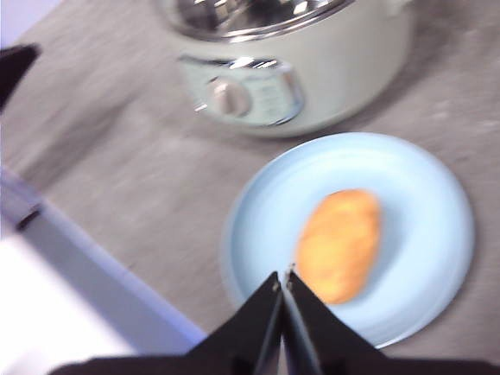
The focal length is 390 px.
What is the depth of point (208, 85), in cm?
35.2
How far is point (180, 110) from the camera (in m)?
0.487
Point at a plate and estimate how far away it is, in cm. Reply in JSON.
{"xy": [419, 270], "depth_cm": 31.2}
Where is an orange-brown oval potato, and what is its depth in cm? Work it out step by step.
Position in the image: (340, 237)
Endpoints: (303, 230), (374, 258)
Size in pixels = sqrt((374 - 303)**2 + (258 - 230)**2) = 76 px
Actual size ~ 5.7 cm
Depth = focal length * actual size / size in pixels = 390 * 5.7 / 76 = 29.2 cm
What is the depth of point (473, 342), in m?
0.282
